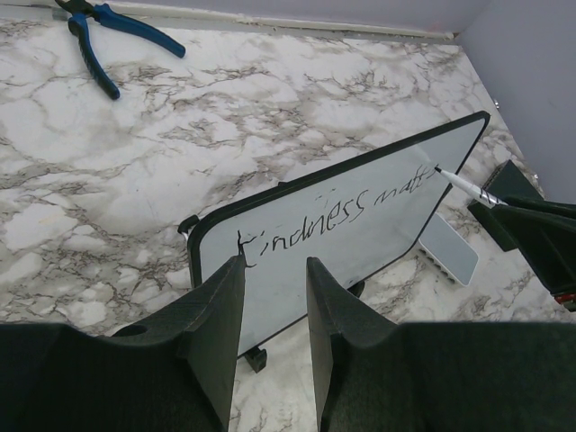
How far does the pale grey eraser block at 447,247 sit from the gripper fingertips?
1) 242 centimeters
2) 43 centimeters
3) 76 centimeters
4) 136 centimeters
2
